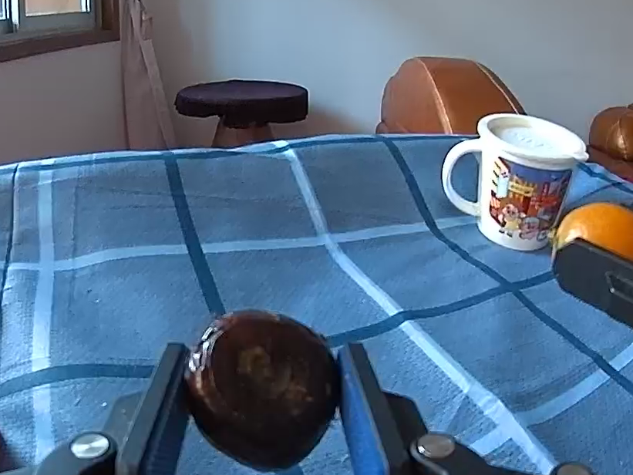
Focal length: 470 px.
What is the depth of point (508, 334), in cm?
26.1
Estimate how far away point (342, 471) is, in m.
0.182
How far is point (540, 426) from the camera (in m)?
0.192
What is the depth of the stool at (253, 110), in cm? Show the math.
Real span ≈ 49.0 cm
Opposite edges: (196, 117), (308, 105)
Span in the image = √((308 − 196)² + (117 − 105)²) = 113 px
Depth = focal length × real span / span in the image = 470 × 49.0 / 113 = 203.8 cm
